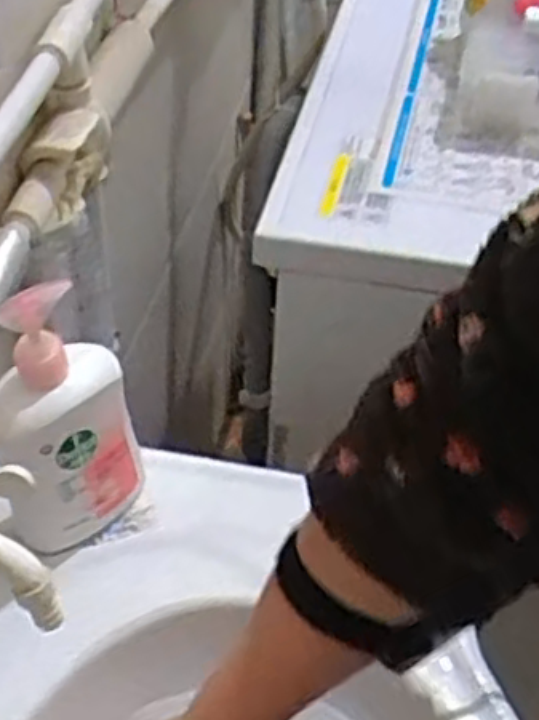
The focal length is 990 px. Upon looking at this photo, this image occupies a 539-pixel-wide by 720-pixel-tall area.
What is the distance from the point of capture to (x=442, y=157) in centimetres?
88.6

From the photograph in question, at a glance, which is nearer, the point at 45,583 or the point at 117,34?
the point at 45,583

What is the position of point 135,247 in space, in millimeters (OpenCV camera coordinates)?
(-165, -138, 1203)

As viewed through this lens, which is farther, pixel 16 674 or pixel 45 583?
pixel 16 674

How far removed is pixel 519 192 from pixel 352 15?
0.36 m

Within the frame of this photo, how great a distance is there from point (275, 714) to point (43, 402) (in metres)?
0.22

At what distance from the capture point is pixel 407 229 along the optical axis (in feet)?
2.64

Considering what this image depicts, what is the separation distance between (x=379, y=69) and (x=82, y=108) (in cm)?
38.0

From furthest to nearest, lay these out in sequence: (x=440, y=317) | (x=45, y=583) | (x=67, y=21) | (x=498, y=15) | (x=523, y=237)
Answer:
(x=498, y=15)
(x=67, y=21)
(x=45, y=583)
(x=440, y=317)
(x=523, y=237)

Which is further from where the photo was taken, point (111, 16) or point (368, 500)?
point (111, 16)

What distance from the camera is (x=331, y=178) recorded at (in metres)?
0.85

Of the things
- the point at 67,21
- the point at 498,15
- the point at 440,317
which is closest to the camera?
the point at 440,317

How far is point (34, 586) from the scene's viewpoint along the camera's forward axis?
0.51m

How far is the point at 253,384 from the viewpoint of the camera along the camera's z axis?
98.7cm

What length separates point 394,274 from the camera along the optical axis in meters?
0.78

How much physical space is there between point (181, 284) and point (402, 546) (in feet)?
3.21

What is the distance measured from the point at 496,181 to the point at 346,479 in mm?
475

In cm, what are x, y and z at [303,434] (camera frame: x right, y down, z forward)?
(3.1, 6.9, 93.1)

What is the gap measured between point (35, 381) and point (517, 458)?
0.990 feet

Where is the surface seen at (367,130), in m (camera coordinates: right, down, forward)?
(0.090, -0.214, 0.929)

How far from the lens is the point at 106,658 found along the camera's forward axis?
0.62 metres

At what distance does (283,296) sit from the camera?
32.55 inches

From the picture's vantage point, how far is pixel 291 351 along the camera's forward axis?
2.840 feet
